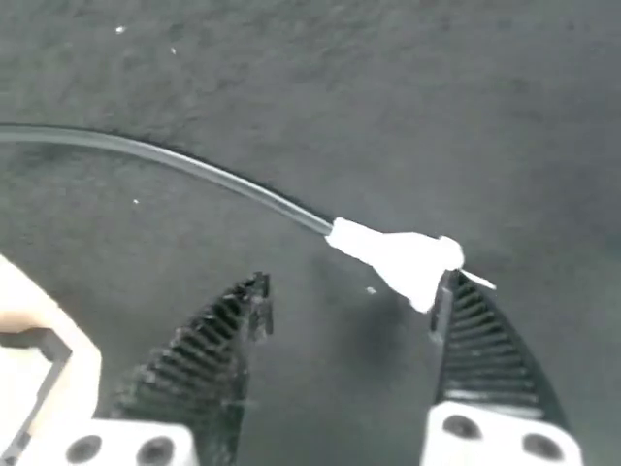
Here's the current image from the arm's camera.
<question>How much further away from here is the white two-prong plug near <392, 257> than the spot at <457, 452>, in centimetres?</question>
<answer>Around 8.3 centimeters.</answer>
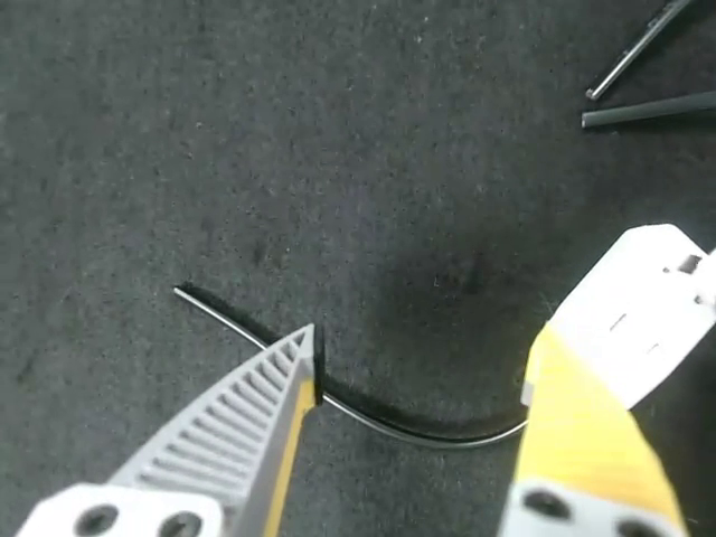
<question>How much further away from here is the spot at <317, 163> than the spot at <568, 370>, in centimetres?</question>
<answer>Around 5.8 centimeters.</answer>
